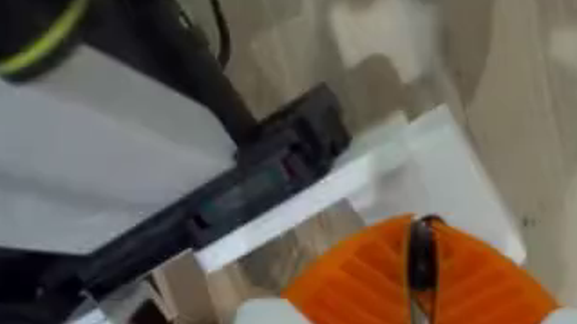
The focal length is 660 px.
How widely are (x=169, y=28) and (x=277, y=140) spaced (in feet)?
0.160

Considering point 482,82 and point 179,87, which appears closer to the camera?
point 179,87

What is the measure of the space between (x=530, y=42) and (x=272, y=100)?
14.8 centimetres

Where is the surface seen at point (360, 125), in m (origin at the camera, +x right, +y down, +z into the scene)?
(0.042, -0.021, 0.381)

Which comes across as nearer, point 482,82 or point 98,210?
point 98,210

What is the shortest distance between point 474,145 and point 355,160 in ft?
0.638

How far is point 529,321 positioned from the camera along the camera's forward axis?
0.428 ft

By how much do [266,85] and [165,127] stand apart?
22.2 cm

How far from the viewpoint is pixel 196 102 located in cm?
19.9

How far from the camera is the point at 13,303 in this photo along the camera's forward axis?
1461mm

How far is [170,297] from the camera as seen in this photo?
448 mm

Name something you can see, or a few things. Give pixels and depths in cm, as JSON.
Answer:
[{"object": "small dark screw", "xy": [424, 261], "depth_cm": 15.9}]

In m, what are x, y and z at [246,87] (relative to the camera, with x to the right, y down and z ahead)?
(-0.022, -0.042, 0.392)

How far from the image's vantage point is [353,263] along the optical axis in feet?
0.514

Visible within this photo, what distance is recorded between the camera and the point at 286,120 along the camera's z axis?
202mm

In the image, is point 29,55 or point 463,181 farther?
point 463,181

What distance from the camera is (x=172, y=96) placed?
18.1cm

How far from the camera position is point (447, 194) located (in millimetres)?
202
